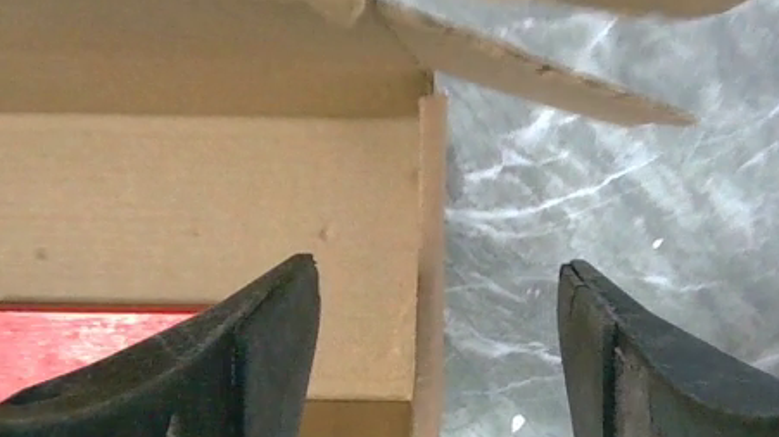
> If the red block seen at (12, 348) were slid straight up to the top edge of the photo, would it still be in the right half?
no
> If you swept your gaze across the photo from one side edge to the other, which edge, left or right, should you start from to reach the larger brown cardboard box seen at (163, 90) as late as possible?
right
